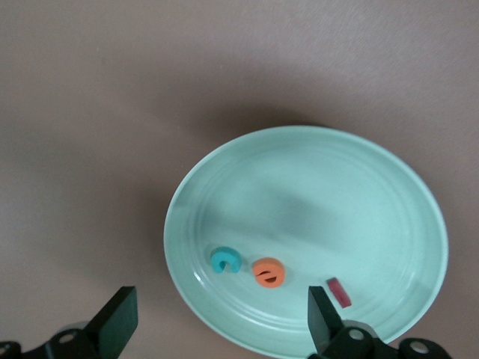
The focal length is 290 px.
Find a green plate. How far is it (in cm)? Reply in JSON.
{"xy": [318, 200], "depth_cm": 21.2}
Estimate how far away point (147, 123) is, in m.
0.217
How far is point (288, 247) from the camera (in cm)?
23.2
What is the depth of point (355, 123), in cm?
19.3
